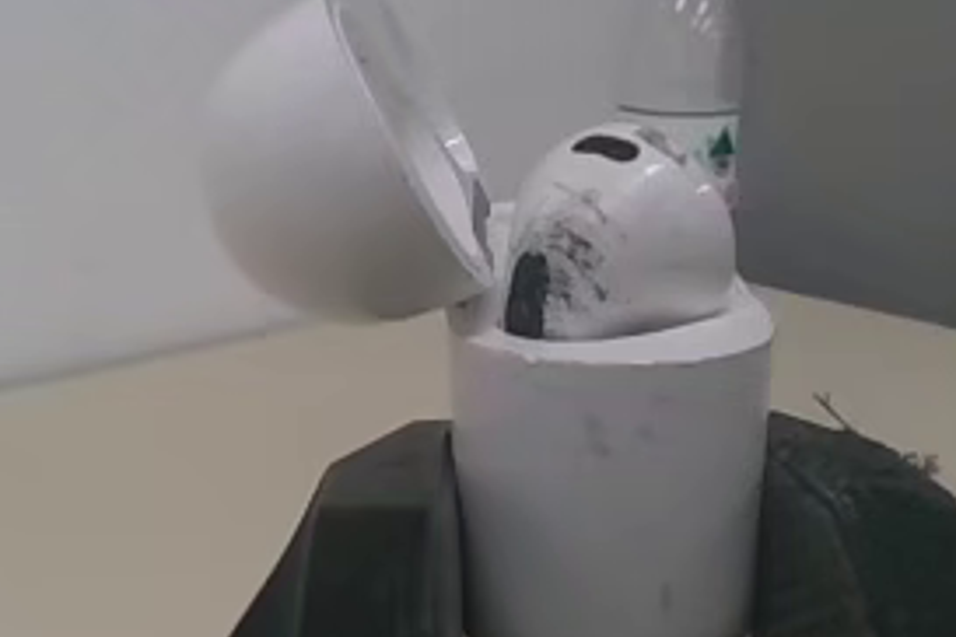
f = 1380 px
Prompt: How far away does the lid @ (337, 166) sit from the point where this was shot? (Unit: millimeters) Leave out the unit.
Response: 77

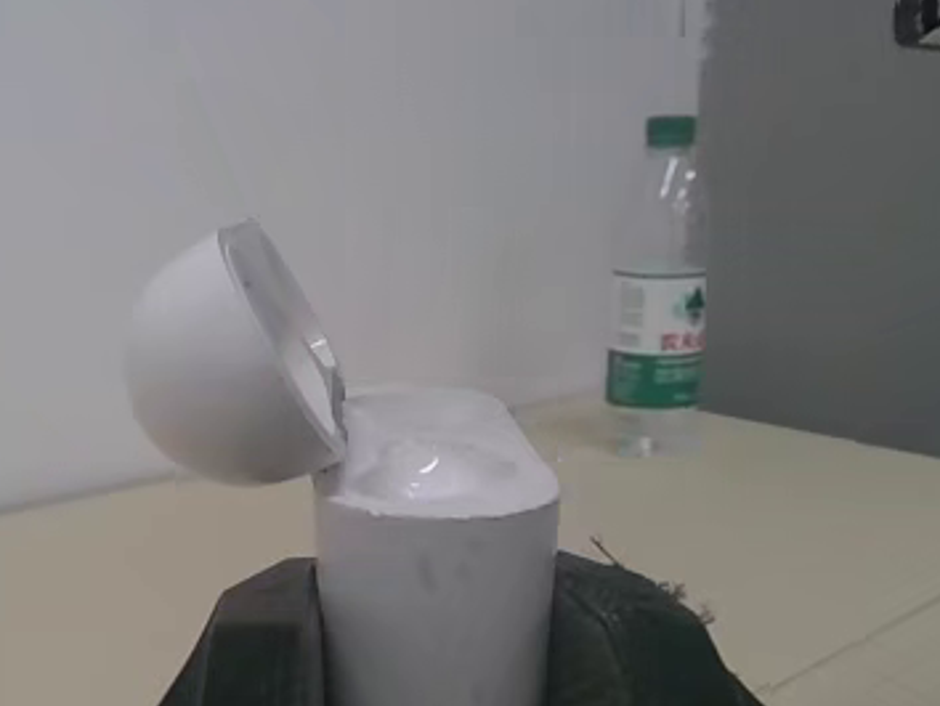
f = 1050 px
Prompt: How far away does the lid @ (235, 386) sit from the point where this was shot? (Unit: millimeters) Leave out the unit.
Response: 80

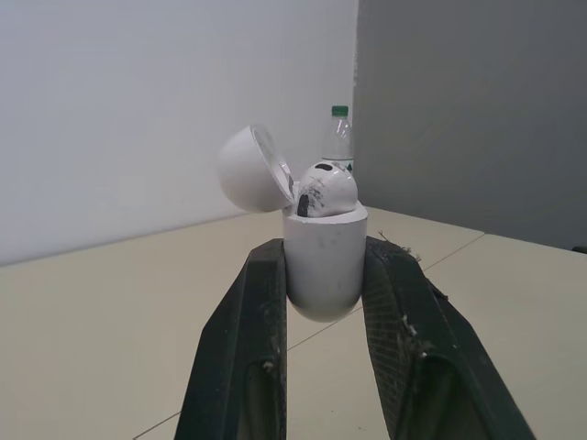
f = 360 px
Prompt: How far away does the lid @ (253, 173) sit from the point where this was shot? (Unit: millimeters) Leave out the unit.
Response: 77

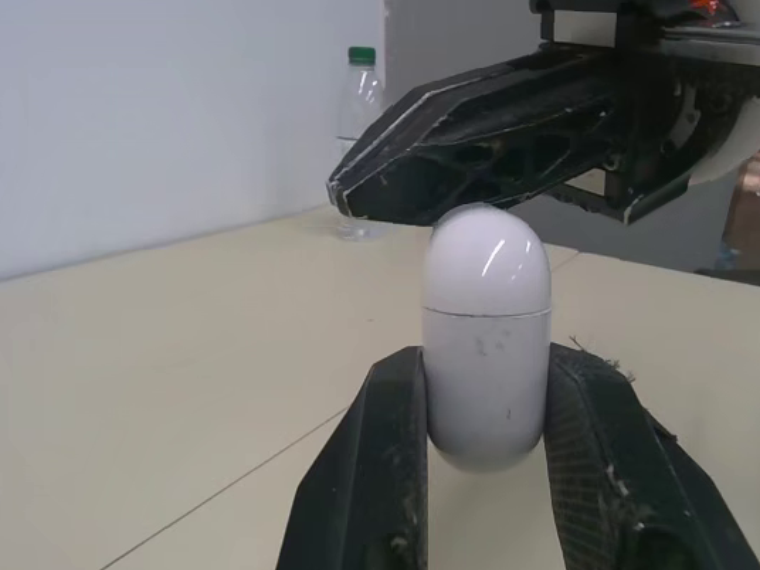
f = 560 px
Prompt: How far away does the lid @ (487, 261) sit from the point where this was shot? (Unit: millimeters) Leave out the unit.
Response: 82

